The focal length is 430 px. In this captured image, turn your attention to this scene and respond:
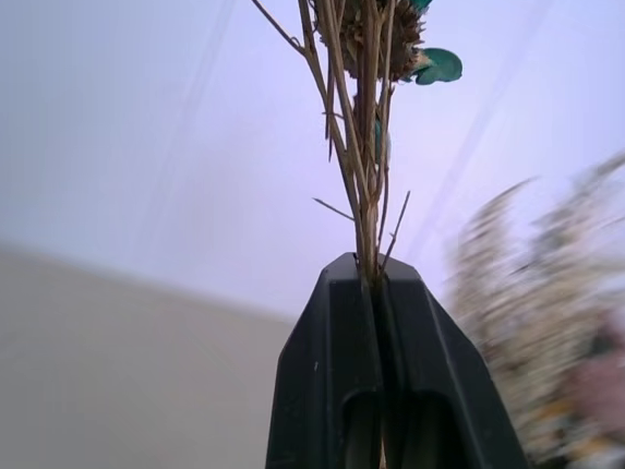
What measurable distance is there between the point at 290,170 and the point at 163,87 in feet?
0.609

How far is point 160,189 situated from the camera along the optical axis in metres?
0.562

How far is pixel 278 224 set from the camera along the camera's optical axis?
605mm

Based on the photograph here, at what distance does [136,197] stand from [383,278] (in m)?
0.540

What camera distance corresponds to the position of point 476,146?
0.622 m

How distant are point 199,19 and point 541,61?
466 mm

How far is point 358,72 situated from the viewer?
92 millimetres

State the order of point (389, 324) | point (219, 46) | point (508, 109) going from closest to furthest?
1. point (389, 324)
2. point (219, 46)
3. point (508, 109)

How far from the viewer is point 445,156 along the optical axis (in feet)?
2.026

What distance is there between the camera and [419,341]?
6.7 cm

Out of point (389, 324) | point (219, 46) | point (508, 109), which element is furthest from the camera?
point (508, 109)

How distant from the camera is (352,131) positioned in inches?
3.56

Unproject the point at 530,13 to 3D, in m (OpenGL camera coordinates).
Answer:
(0.294, 0.299, -0.573)

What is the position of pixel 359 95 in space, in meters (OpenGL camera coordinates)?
(0.010, 0.030, -0.092)

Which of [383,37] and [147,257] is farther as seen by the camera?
[147,257]

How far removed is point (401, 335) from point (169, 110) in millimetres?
525

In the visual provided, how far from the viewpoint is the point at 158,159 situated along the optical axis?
1.797ft

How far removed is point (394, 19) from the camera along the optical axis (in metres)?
0.095

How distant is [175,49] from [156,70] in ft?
0.108

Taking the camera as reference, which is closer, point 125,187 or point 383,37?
point 383,37

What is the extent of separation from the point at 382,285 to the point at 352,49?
0.050 meters

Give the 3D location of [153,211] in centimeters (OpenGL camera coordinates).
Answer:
(-21.0, 3.1, -57.1)

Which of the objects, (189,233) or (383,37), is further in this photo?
(189,233)
